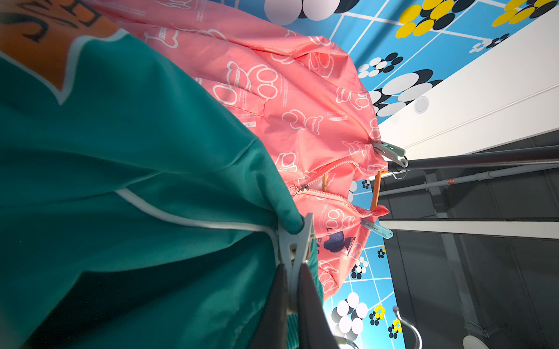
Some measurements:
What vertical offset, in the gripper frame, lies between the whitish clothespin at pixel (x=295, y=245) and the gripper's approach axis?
The vertical component of the whitish clothespin at pixel (x=295, y=245)'s offset from the gripper axis, in the wrist image, is 1.4 cm up.
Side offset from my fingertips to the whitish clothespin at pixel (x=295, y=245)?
The side offset from the fingertips to the whitish clothespin at pixel (x=295, y=245) works out to 0.3 cm to the right.
